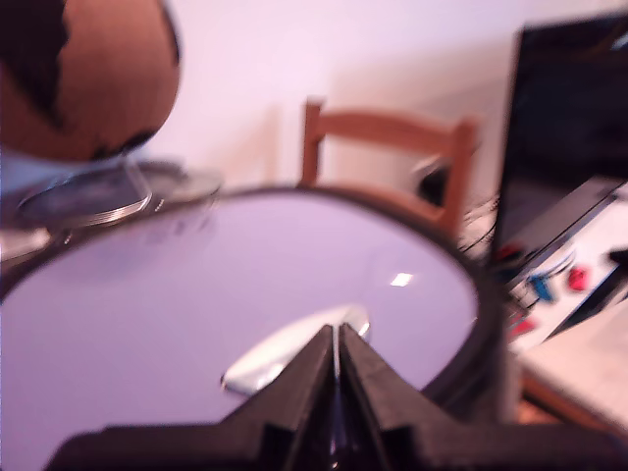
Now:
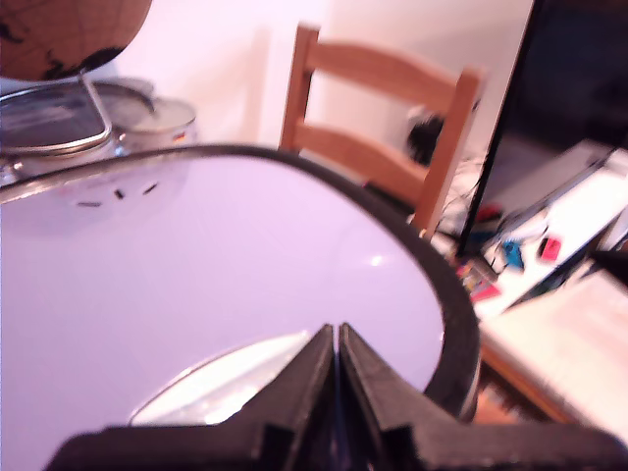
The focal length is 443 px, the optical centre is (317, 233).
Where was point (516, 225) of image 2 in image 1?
[540, 260]
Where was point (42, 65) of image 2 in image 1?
[91, 149]
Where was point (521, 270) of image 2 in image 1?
[551, 302]
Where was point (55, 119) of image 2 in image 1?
[98, 198]
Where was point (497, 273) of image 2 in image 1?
[526, 307]
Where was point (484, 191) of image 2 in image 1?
[501, 233]
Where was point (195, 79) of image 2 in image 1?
[218, 155]
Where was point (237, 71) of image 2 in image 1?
[255, 144]
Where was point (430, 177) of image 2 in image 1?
[444, 215]
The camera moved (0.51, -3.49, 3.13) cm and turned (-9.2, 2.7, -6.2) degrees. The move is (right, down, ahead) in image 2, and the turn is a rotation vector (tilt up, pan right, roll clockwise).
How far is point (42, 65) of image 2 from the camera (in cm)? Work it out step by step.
In image 1: (91, 149)
Lens distortion: small
With the camera's turn undone = (91, 149) rotated by (9.2, -2.7, 6.2) degrees = (67, 42)
Disparity in x = 67 - 42 = 25 px
Pixels from centre = 67 - 317 = -250 px
Depth = (focal length * move right - pixels from centre * move ahead) / disparity = (443 * 0.51 - (-250) * 3.13) / 25 = (225.93 - (-782.5)) / 25 = 1008.43 / 25 = 40.3 cm
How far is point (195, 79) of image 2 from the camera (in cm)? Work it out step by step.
In image 1: (218, 155)
Lens distortion: small
With the camera's turn undone = (218, 155) rotated by (9.2, -2.7, 6.2) degrees = (204, 65)
Disparity in y = 65 - 79 = -14 px
Pixels from centre = 65 - 233 = -168 px
Depth = (focal length * move down - pixels from centre * move ahead) / disparity = (443 * (-3.49) - (-168) * 3.13) / (-14) = (-1546.07 - (-525.84)) / (-14) = -1020.23 / (-14) = 72.9 cm
